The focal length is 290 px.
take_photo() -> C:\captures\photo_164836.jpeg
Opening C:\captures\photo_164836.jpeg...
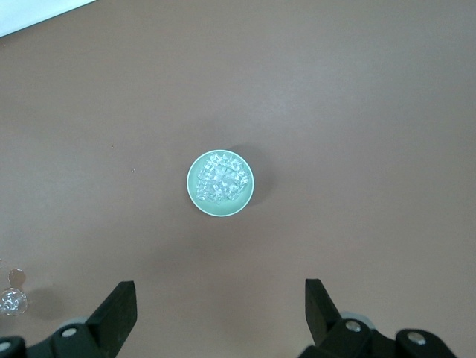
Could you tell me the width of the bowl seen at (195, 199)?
About 0.134 m

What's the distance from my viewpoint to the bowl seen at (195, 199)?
About 0.586 m

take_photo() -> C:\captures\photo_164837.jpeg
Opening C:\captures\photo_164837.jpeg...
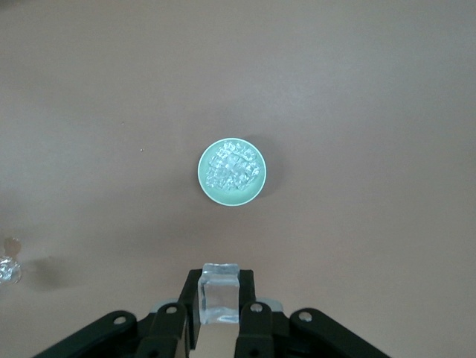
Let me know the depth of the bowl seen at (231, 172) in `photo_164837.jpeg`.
About 0.585 m

